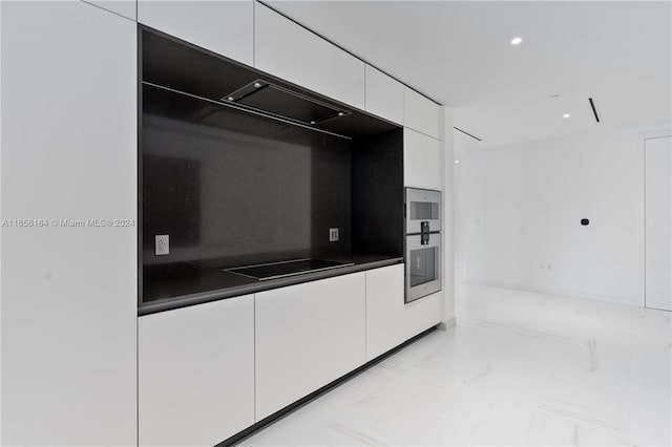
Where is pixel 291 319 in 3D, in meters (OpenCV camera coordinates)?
(-0.26, 0.57, 2.04)

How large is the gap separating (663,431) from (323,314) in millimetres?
2058

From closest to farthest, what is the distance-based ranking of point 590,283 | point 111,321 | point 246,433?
point 111,321, point 246,433, point 590,283

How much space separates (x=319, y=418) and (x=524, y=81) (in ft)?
10.5

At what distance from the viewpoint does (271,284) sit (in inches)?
75.9

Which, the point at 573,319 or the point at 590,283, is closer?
the point at 573,319

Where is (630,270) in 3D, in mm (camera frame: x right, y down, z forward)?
(4175, 662, 4902)

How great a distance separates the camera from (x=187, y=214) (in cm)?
218

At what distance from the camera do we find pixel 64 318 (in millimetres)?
1236

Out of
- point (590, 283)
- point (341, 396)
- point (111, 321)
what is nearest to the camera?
point (111, 321)

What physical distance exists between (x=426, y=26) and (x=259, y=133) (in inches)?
53.1

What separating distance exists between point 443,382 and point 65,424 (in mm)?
2257

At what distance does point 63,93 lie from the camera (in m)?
1.24

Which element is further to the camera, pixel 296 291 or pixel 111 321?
pixel 296 291

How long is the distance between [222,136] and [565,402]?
9.52 feet

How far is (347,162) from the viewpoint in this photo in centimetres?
341

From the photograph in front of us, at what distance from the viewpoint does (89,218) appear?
1295 mm

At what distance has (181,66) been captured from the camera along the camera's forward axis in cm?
181

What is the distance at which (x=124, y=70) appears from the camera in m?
1.39

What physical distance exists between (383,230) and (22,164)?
2.58m

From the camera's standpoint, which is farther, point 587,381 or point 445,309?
point 445,309

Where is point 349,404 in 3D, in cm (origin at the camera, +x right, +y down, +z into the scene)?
(9, 118, 226)

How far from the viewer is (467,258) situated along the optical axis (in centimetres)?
659
